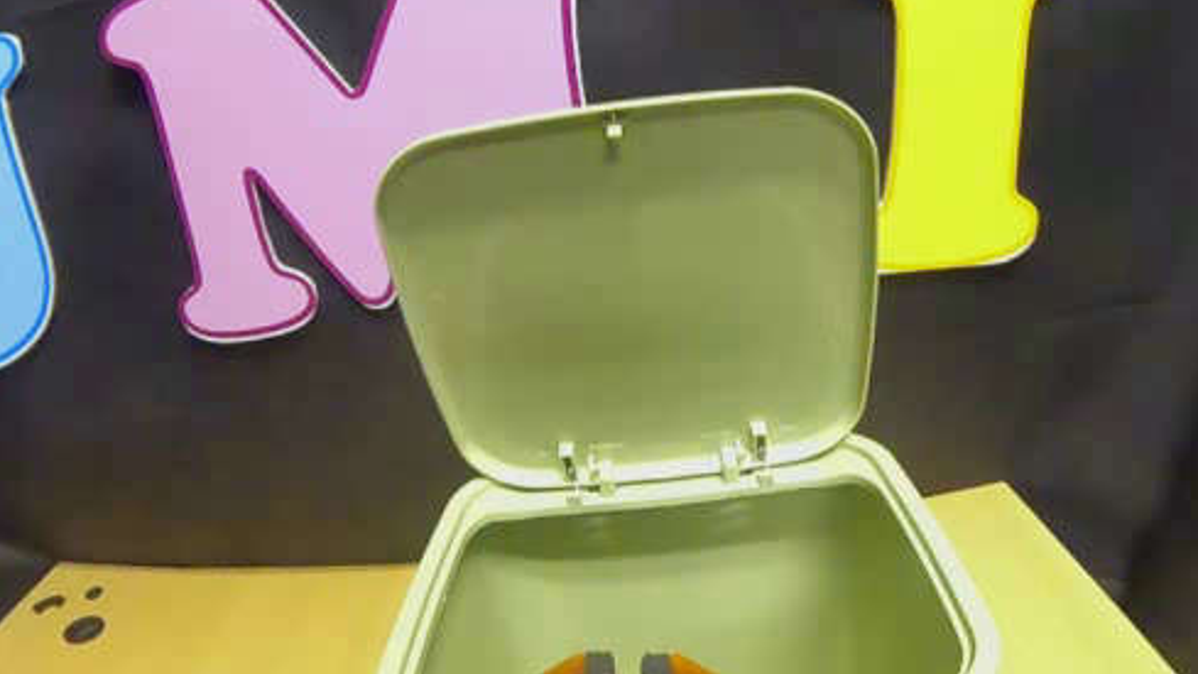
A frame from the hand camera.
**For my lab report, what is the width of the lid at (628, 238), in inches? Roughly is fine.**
8

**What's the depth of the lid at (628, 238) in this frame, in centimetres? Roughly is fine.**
32

